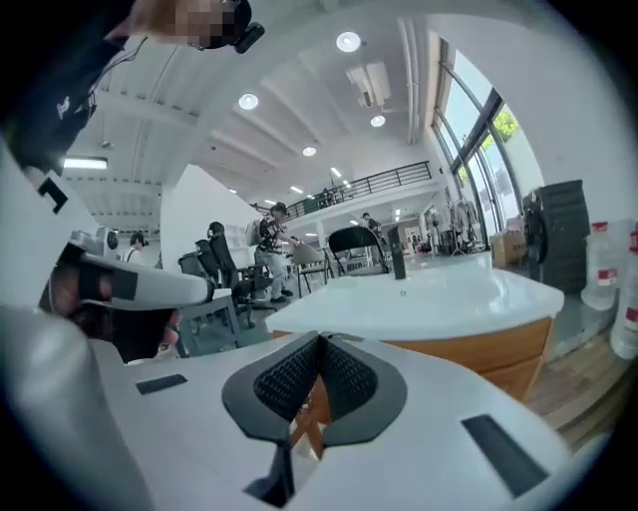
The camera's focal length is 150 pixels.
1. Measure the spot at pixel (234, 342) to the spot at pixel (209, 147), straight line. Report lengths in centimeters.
672.8
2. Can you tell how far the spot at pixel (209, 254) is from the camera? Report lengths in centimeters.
165.2
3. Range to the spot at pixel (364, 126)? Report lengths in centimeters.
468.2
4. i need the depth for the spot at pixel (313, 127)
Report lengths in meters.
4.736
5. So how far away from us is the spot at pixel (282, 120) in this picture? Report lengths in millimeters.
4237
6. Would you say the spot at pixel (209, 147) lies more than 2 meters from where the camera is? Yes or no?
yes
